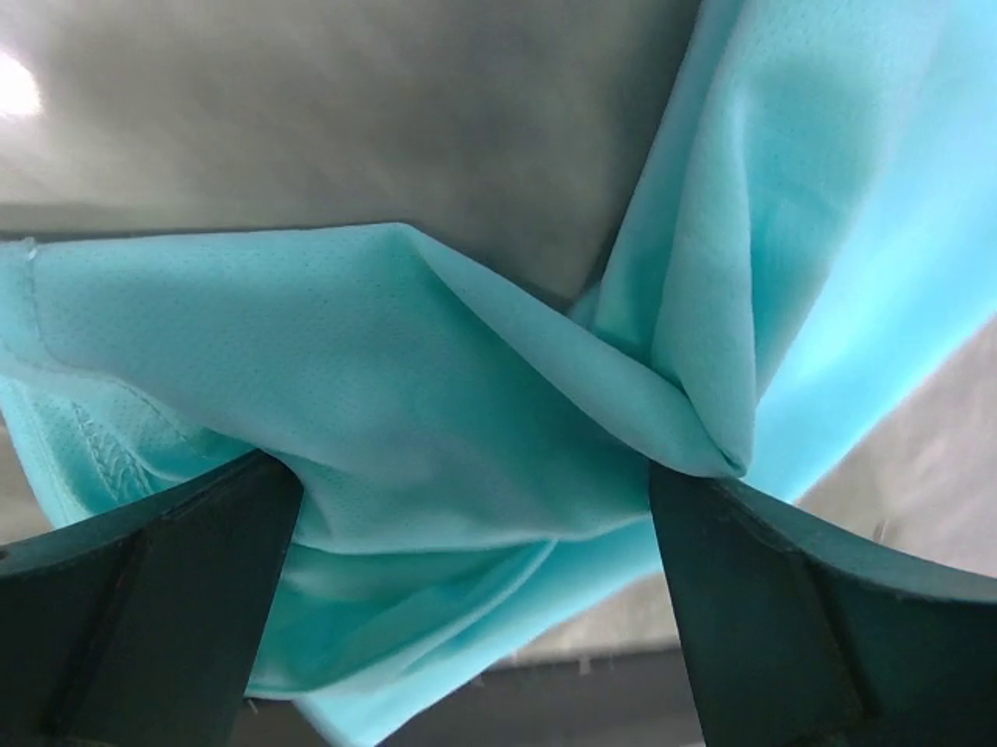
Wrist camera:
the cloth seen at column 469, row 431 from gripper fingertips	6 millimeters.
